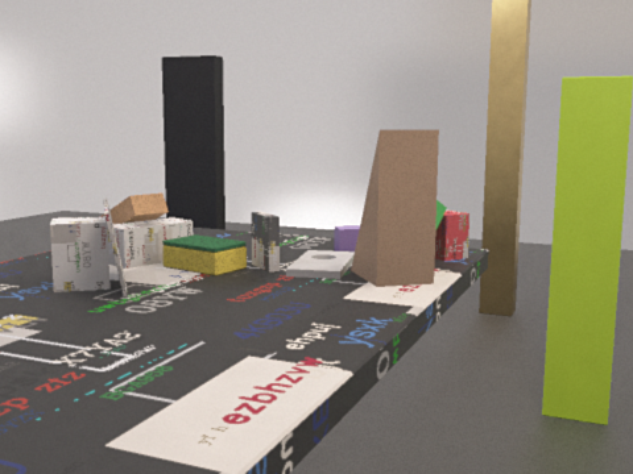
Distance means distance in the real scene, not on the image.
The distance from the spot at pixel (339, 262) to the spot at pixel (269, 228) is 10 centimetres.
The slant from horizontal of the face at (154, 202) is 65 degrees.
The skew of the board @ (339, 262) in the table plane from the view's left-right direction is 79 degrees.
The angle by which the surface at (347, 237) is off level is 90 degrees.
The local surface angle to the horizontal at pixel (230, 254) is 89 degrees.
